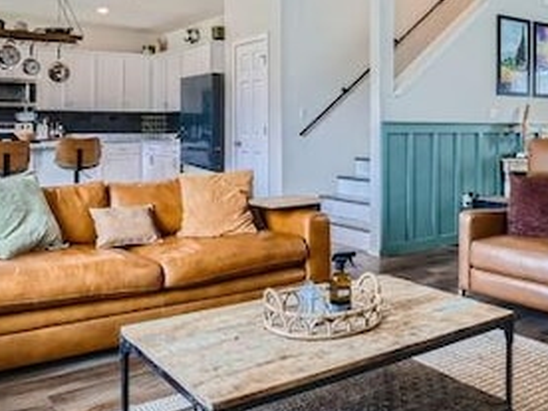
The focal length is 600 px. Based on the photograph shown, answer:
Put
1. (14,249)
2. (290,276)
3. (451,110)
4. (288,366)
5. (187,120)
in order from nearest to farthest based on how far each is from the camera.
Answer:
1. (288,366)
2. (14,249)
3. (290,276)
4. (451,110)
5. (187,120)

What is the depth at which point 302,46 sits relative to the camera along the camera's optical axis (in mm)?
6190

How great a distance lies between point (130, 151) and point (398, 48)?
4.11 meters

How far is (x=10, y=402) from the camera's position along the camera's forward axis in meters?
2.63

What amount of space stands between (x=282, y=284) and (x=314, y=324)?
5.06 feet

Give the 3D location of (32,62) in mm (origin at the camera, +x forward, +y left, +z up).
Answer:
(8221, 3437, 2048)

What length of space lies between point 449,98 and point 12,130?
5.93m

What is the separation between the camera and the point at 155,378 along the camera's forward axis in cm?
285

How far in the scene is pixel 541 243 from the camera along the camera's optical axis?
353 cm

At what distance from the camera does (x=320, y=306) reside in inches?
88.2

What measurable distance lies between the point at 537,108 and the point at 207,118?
12.6ft

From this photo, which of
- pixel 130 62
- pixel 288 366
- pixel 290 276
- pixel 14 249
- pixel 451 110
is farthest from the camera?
pixel 130 62

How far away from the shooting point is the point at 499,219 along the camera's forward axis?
12.8 feet

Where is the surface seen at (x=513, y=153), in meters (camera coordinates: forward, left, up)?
(6.48, -2.60, 0.59)

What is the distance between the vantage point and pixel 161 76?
9.43m

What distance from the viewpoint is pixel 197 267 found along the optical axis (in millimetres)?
3220

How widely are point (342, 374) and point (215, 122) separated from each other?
17.7 ft

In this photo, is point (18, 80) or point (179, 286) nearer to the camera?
point (179, 286)

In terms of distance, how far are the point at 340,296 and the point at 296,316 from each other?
0.67 feet

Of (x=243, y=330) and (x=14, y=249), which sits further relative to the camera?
(x=14, y=249)

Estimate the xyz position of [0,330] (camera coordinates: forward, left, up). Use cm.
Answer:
(275, 122, -54)

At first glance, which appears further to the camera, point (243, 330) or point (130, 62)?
point (130, 62)

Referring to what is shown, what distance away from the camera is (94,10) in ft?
26.5
